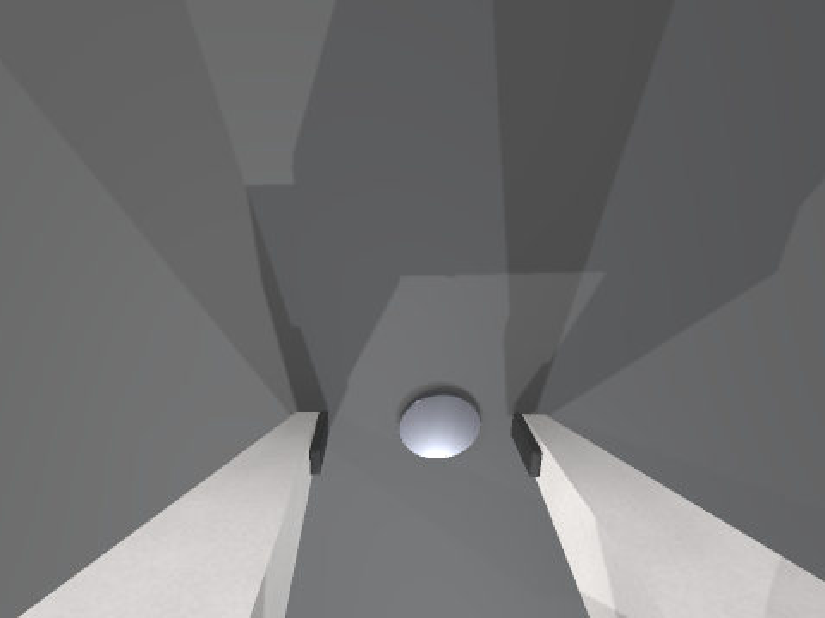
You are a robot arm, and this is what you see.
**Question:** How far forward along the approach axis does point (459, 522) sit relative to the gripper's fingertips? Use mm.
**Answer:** 8 millimeters or so.

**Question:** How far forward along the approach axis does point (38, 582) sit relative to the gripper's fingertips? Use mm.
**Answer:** 6 millimeters or so.

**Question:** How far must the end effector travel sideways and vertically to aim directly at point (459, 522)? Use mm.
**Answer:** You'd go 13 millimeters right and 40 millimeters down.

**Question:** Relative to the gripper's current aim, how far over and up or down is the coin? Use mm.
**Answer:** Translate 5 millimeters right and 1 millimeter down.

